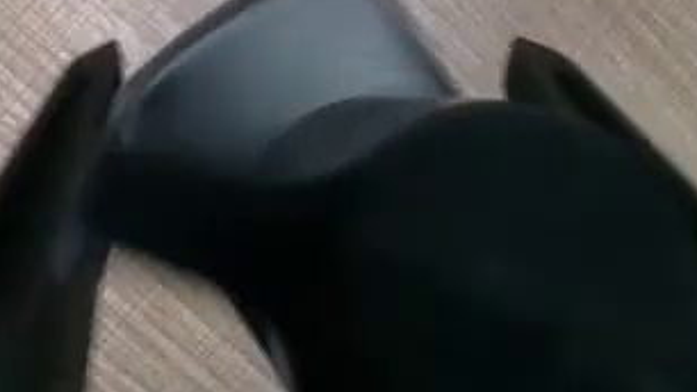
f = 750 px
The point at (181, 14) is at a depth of 18 centimetres.
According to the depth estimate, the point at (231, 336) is 20 centimetres from the camera.
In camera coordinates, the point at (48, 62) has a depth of 17 centimetres.
